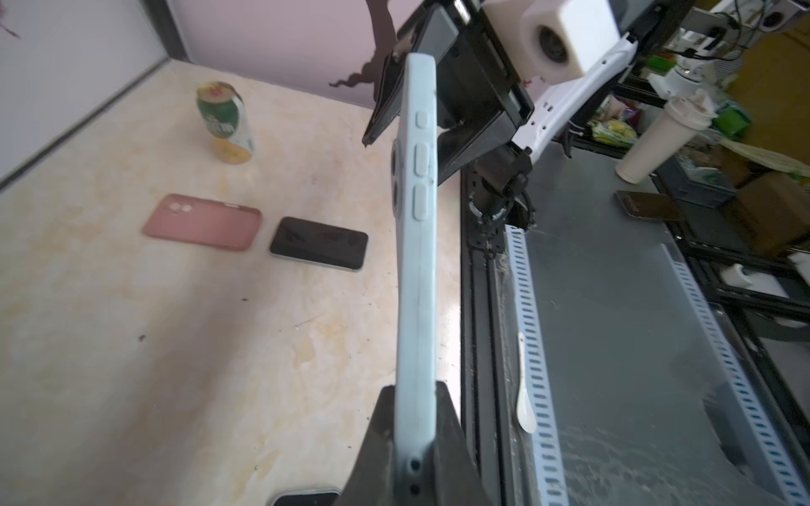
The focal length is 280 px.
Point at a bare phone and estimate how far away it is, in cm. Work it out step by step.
Location: (310, 241)
Edges: (275, 234), (364, 253)
Apparent size = √((364 - 275)² + (253 - 234)²) = 91 px
True size ≈ 14.6 cm
Distance = focal length × true size / apparent size = 280 × 14.6 / 91 = 44.9 cm
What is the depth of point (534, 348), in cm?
43.8
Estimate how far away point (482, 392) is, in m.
0.39
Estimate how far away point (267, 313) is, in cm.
39.5
